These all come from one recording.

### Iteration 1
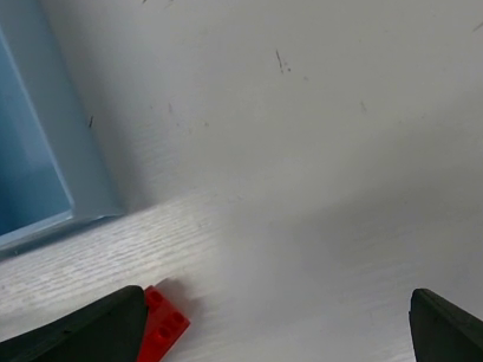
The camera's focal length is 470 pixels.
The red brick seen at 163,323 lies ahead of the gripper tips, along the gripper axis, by 41 millimeters.
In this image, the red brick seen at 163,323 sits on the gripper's left.

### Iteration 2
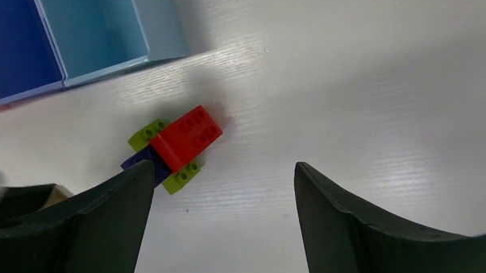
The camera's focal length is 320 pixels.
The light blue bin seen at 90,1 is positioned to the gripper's left.
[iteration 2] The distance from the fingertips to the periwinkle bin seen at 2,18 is 260 millimeters.
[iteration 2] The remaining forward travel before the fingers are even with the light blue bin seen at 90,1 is 178 millimeters.
